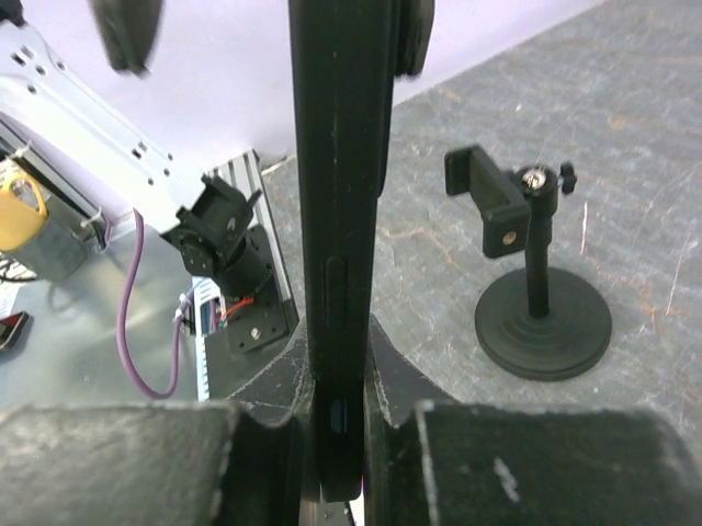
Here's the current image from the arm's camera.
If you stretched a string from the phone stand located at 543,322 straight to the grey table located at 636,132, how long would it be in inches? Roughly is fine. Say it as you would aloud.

eleven inches

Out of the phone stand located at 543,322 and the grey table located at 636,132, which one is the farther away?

the grey table

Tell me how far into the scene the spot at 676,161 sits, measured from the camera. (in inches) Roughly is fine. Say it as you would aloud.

seventeen inches

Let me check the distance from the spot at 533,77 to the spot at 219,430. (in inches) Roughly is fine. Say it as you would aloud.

twenty-eight inches

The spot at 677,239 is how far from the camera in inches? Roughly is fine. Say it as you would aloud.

fifteen inches

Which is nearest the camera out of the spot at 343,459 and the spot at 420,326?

the spot at 343,459

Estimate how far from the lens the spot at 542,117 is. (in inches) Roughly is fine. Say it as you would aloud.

twenty-two inches

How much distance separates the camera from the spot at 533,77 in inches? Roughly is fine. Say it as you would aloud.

twenty-four inches

